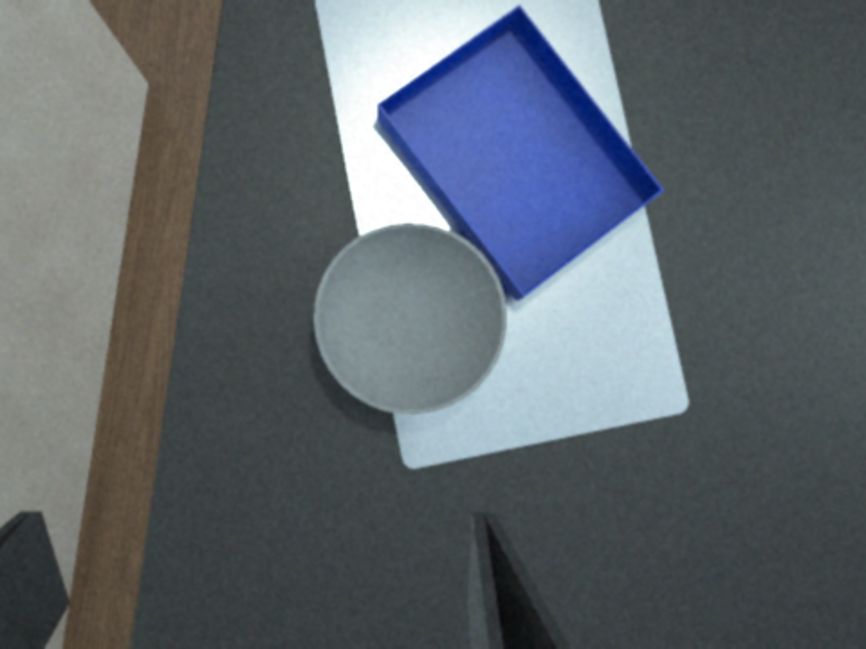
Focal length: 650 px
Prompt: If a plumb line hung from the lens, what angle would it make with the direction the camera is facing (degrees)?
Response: 8 deg

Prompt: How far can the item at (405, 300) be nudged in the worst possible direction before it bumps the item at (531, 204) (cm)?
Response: 1.0 centimetres

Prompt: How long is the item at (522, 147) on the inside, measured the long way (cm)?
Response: 16.7 centimetres

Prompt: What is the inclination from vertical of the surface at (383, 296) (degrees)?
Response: 90 deg

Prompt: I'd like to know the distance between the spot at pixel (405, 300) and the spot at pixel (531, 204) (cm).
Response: 11.8 centimetres

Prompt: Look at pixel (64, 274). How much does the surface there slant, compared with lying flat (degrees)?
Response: 90 deg

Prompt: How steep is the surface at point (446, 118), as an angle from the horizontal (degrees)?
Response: 0 deg

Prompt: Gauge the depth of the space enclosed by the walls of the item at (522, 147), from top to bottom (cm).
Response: 2.2 centimetres

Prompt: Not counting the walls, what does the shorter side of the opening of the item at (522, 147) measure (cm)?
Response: 12.6 centimetres

